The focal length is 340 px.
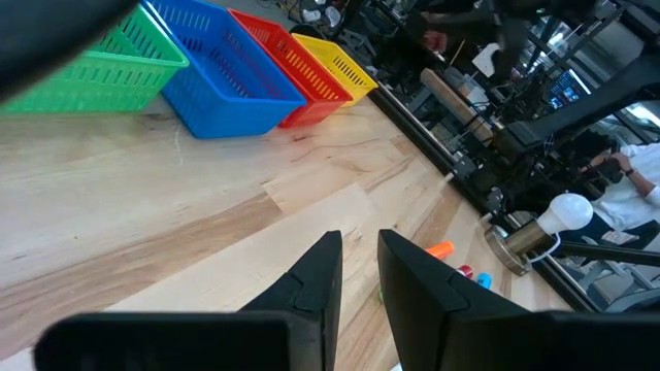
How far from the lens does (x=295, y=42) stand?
1.501ft

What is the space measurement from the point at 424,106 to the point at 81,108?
1.90 m

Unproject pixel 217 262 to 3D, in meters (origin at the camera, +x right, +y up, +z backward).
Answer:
(-0.075, -0.048, -0.218)

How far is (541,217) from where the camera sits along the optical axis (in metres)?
0.55

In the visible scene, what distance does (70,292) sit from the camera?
0.514 feet

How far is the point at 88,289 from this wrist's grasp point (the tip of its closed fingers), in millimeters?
143

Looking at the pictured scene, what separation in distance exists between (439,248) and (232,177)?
0.26 meters

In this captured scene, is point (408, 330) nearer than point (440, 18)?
Yes

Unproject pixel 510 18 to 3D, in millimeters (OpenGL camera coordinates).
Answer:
(223, 213, -412)

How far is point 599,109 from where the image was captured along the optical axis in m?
0.57

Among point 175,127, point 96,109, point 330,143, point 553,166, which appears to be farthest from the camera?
point 553,166

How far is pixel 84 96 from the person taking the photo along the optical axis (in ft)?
0.71

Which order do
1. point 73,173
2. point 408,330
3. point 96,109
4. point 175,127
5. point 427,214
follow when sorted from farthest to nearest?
1. point 427,214
2. point 175,127
3. point 96,109
4. point 73,173
5. point 408,330

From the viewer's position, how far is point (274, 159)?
13.40 inches

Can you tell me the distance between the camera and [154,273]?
0.614 ft

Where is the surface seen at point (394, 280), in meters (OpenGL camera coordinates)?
(0.016, -0.024, -0.086)

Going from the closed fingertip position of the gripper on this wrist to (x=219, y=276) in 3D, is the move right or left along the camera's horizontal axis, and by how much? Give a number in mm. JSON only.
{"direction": "left", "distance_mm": 82}

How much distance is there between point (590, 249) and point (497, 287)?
0.866 feet

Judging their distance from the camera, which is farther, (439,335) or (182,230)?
(182,230)

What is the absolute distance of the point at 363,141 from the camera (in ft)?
1.74

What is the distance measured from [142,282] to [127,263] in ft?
0.05

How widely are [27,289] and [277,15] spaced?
4077 millimetres

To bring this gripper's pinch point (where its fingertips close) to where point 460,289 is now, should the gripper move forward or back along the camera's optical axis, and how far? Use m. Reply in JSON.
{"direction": "back", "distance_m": 0.043}

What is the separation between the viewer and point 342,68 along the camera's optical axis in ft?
1.98

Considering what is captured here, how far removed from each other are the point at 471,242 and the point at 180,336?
548mm

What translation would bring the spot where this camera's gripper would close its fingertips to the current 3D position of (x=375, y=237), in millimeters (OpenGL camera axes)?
(37, -34, -252)

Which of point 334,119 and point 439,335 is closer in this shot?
point 439,335
